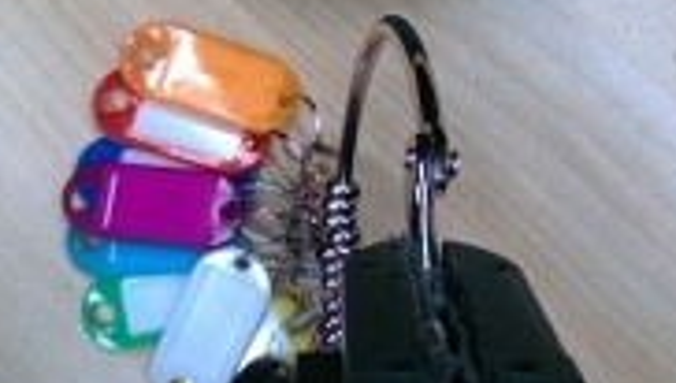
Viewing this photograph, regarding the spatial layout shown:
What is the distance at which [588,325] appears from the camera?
0.227m

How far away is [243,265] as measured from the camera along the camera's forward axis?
0.667 ft

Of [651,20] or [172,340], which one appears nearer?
[172,340]

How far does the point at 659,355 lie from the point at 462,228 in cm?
6.8

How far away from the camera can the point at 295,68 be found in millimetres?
226

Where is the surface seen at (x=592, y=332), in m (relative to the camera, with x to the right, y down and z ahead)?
(0.073, 0.040, 0.227)

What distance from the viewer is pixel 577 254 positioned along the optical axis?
0.745 feet

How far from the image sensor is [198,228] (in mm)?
201

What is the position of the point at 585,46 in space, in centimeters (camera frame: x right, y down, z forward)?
(6.8, -4.0, 22.7)

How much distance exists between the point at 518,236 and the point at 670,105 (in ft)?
0.183

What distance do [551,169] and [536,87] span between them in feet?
0.075

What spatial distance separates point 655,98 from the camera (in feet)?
0.747

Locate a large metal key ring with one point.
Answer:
(391, 117)

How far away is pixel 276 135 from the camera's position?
207 mm

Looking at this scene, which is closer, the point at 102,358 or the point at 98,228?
the point at 98,228

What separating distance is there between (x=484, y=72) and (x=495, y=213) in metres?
0.039

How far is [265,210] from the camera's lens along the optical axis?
0.204 meters
